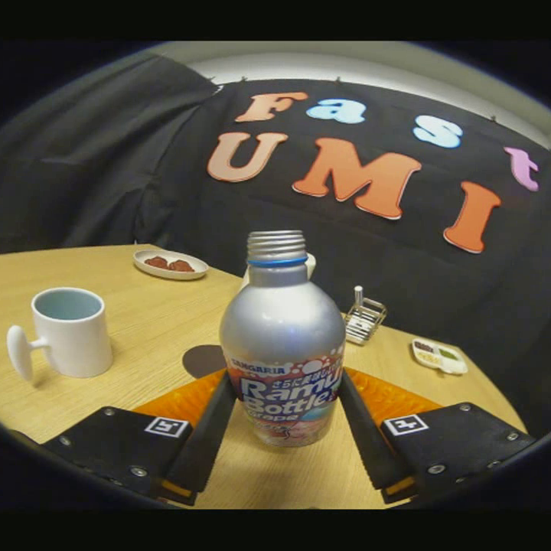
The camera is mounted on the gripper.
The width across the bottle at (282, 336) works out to 5.8 centimeters.
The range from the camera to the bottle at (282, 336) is 10.1 centimeters.
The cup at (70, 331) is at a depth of 14.1 centimeters.
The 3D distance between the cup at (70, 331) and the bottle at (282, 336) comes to 17.1 centimeters.
